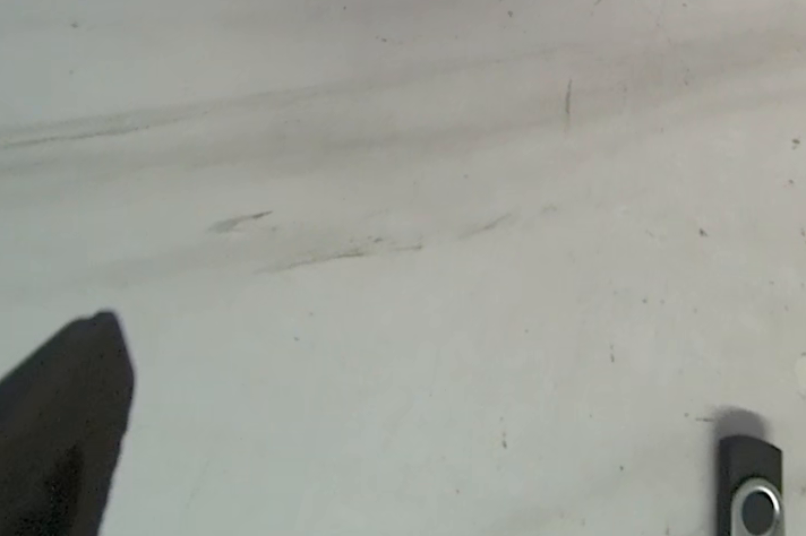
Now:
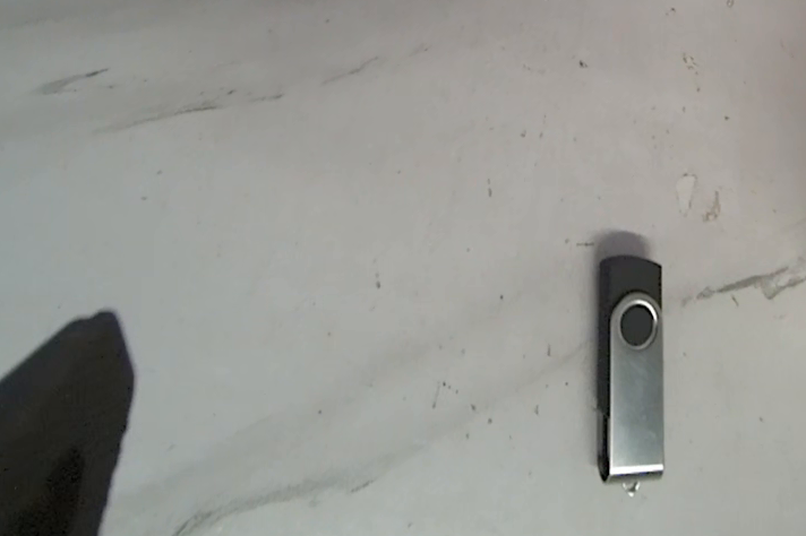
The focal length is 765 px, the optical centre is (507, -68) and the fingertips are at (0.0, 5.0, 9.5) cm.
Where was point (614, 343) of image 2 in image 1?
[734, 529]
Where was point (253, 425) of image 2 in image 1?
out of view
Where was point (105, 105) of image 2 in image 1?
[267, 246]
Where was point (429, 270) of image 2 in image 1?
[553, 433]
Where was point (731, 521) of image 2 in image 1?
out of view
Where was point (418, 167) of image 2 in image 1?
[544, 327]
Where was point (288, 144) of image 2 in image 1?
[426, 295]
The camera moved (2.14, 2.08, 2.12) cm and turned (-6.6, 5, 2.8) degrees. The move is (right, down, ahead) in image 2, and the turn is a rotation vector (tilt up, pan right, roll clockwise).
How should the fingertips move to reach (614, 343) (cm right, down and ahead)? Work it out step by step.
Same point in image 1: (734, 529)
Lens distortion: small
Corrected for the turn = (734, 529) rotated by (6.6, -5, -2.8) degrees = (673, 379)
Parallax in x = 673 - 614 = 59 px
Pixels from centre = 673 - 507 = 166 px
Depth = (focal length * move right - pixels from centre * move ahead) / parallax = (765 * 2.14 - 166 * 2.12) / 59 = (1637.1 - 351.92) / 59 = 1285.18 / 59 = 21.8 cm
Right of the camera ≈ 3.1 cm
Down from the camera ≈ 10.9 cm
From the fingertips = (right, down, depth) - fingertips = (3.1, 10.9, 21.8) - (0.0, 5.0, 9.5) = (3.1, 5.9, 12.3) cm
Between the fingers? no
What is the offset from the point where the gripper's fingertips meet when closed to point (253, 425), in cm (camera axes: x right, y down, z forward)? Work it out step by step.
Same point in image 1: out of view, so can't triangulate
Depth ≈ 19.8 cm
Right of the camera ≈ -6.6 cm
Down from the camera ≈ 12.0 cm
From the fingertips = (right, down, depth) - fingertips = (-6.6, 12.0, 19.8) - (0.0, 5.0, 9.5) = (-6.6, 7.0, 10.3) cm
Between the fingers? no
